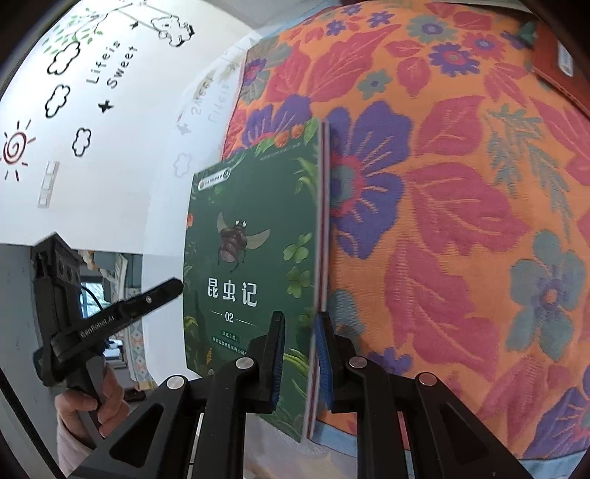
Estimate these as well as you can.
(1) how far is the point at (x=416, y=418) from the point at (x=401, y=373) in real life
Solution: 6 cm.
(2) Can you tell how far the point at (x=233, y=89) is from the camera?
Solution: 25 cm.
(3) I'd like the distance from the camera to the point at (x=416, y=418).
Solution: 5 cm.
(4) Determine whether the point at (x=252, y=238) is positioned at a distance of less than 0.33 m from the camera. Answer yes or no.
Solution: Yes.
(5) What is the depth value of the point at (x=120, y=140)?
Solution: 88 cm.
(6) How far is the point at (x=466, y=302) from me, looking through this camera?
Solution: 9 cm.
